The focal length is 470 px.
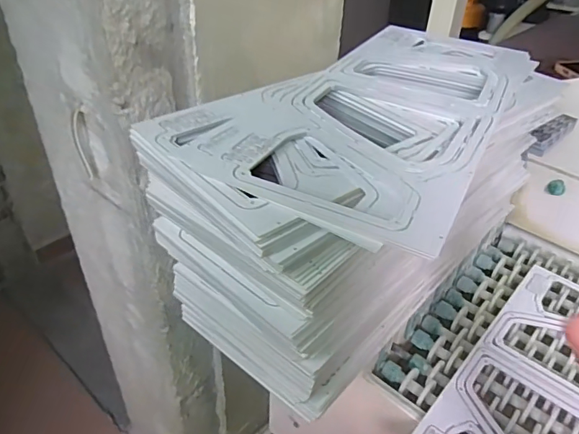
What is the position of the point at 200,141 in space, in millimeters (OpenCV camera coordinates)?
(-67, -57, 355)

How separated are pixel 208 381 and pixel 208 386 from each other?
0.056ft

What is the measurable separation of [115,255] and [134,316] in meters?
0.172

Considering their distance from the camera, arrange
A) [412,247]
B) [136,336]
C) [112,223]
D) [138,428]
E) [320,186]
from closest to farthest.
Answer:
1. [412,247]
2. [320,186]
3. [112,223]
4. [136,336]
5. [138,428]

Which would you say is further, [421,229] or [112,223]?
[112,223]

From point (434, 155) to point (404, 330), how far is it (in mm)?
354

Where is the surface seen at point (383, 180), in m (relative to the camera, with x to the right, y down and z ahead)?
(0.065, -0.025, 0.323)

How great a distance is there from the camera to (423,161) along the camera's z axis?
1.126 feet

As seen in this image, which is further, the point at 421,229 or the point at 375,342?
the point at 375,342

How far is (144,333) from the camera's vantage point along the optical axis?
1.014m

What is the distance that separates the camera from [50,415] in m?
1.891

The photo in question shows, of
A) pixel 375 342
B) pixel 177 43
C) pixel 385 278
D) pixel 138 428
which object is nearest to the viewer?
pixel 385 278

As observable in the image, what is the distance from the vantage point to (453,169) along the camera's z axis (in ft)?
1.086

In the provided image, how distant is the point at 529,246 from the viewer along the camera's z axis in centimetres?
78.9

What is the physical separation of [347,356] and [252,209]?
0.645 ft

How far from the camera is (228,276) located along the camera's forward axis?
366mm

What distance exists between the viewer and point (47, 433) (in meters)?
1.881

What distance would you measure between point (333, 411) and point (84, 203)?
0.563 metres

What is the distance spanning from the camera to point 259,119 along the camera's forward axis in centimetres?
37.8

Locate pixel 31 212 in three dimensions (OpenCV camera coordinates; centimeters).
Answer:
(-107.0, -1.7, 195.9)

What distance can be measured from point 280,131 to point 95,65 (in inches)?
14.67

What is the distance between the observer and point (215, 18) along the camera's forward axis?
653 mm

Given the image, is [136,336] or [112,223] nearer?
[112,223]
